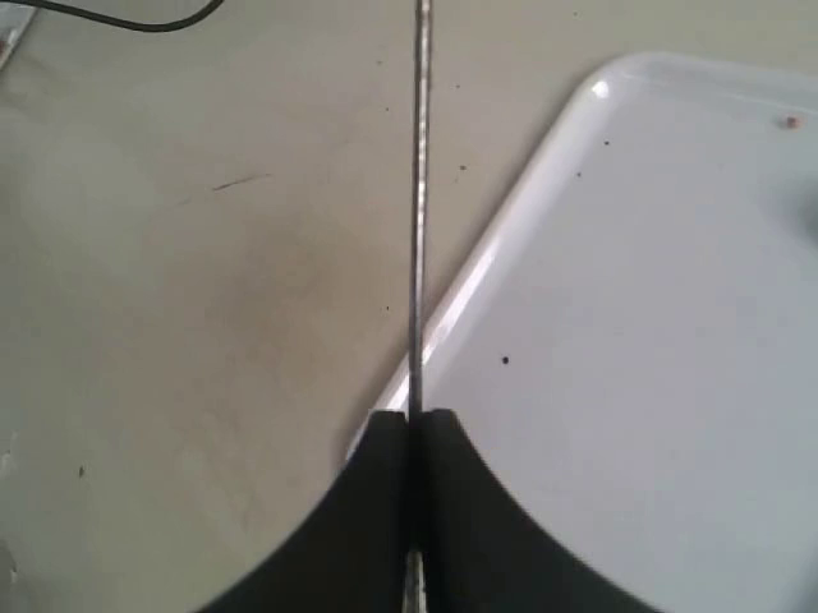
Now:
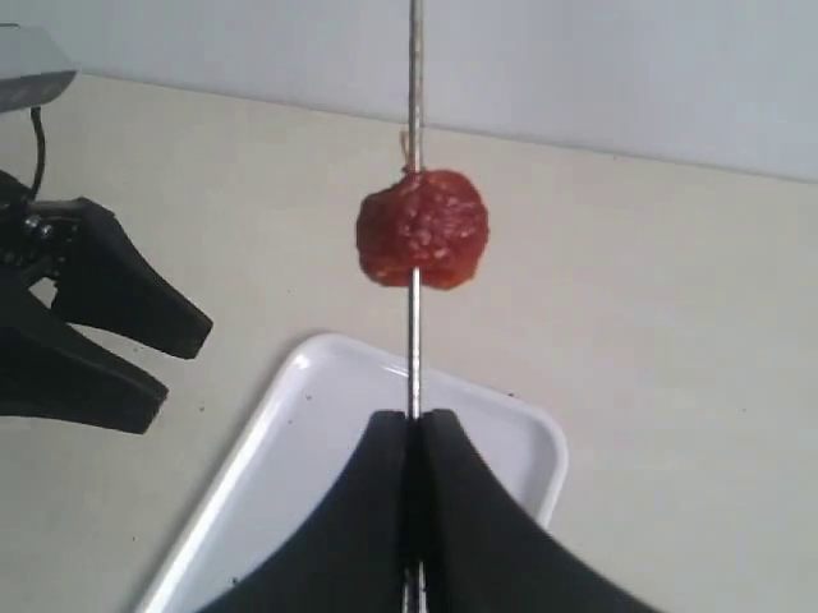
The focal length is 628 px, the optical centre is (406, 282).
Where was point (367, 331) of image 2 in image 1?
[699, 44]
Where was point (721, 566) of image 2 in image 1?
out of view
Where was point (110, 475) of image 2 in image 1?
[364, 240]
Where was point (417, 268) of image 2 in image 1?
moved
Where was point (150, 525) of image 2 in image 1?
[406, 291]
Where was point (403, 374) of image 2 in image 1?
[763, 92]
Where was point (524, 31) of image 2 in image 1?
out of view
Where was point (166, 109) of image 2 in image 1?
out of view
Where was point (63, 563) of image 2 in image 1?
[318, 327]
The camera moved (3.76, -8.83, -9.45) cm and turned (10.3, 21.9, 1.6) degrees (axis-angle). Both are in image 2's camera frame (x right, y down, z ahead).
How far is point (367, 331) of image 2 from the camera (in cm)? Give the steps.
Match in image 1: (699, 44)
Lens distortion: small
With the camera's turn undone = (699, 44) rotated by (-10.3, -21.9, -1.6) degrees = (429, 178)
Parallax in y = 178 − 331 = -153 px
Pixels from centre = 178 − 282 = -104 px
Depth = (focal length × move down − pixels from centre × move ahead) / parallax = (628 × (-8.83) − (-104) × (-9.45)) / (-153) = (-5545.24 − 982.8) / (-153) = -6528.04 / (-153) = 42.7 cm
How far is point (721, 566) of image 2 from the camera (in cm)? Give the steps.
Match in image 1: out of view, so can't triangulate
Estimated depth ≈ 30.8 cm
